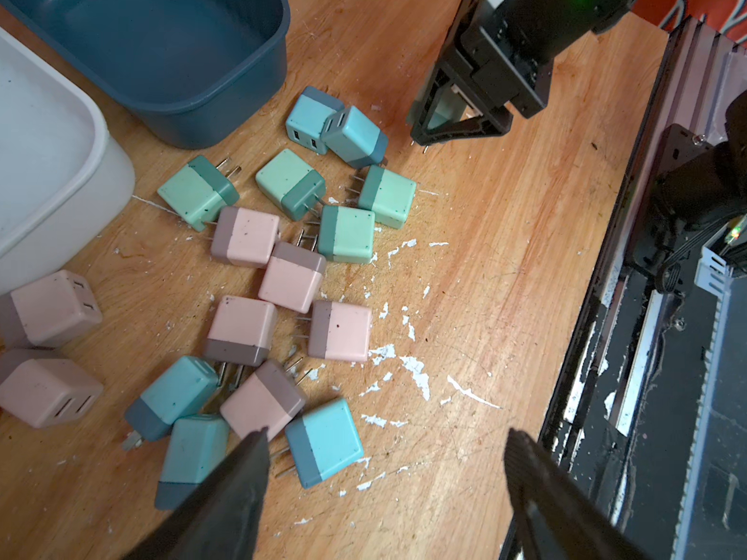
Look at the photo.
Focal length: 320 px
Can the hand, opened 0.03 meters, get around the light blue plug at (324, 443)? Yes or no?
No
